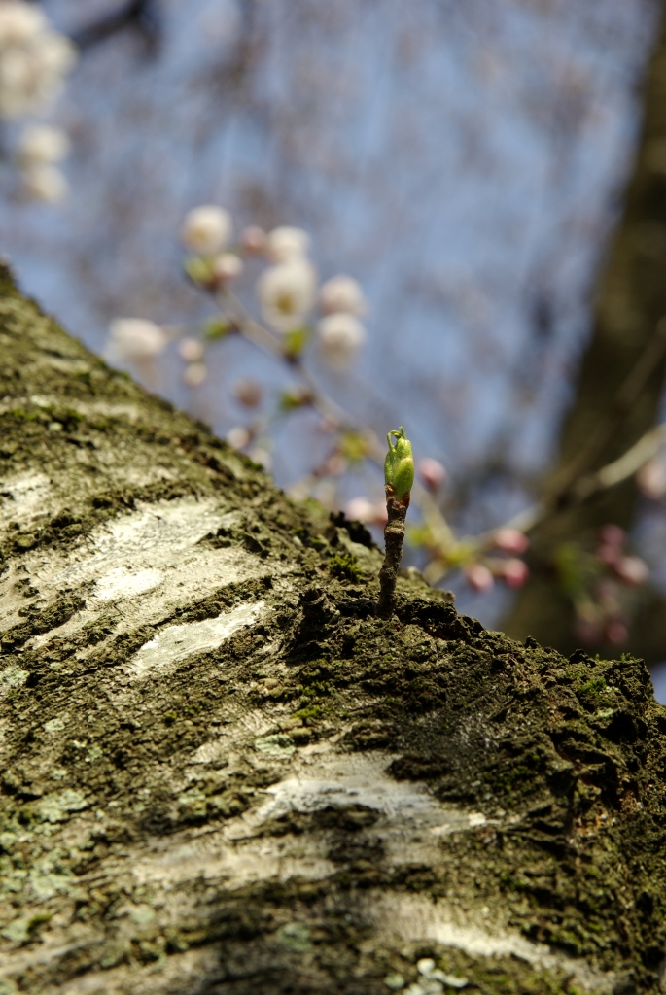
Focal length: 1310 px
depth of the surface at (x=611, y=509): 75.2 cm
the flower cluster at (x=278, y=284) camera distance: 59.9 cm
est. distance the young sprout at (x=396, y=515) to the surface at (x=611, y=509): 56.6 cm
the surface at (x=222, y=760) distance from viewpoint: 18.9 cm
the green bud at (x=400, y=464) to the white blossom at (x=287, y=293) straight line: 40.4 cm
distance between the flower cluster at (x=278, y=284) and the surface at (x=222, y=760): 43.2 cm
the young sprout observed depth: 20.6 cm
the white blossom at (x=287, y=293) camera distance: 60.0 cm
